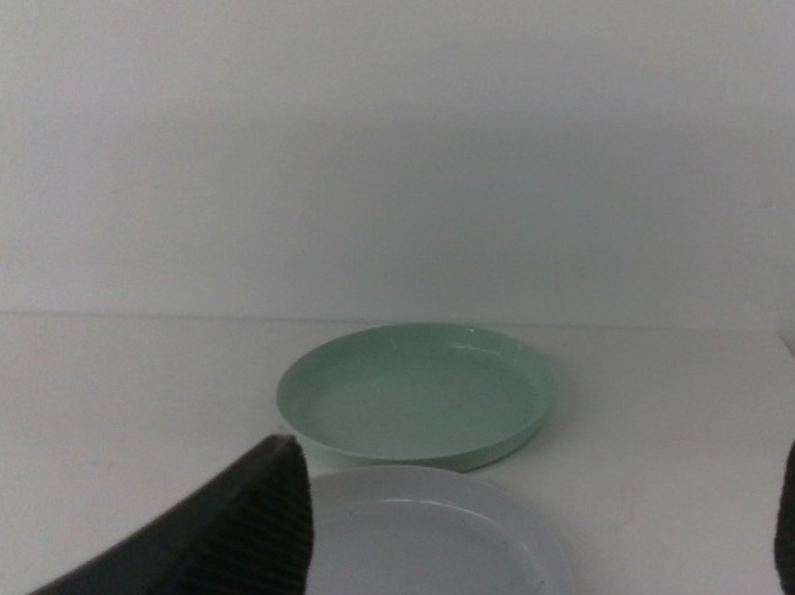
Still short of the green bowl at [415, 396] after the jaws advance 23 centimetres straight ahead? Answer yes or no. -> yes
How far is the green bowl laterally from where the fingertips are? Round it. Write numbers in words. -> left by seven centimetres
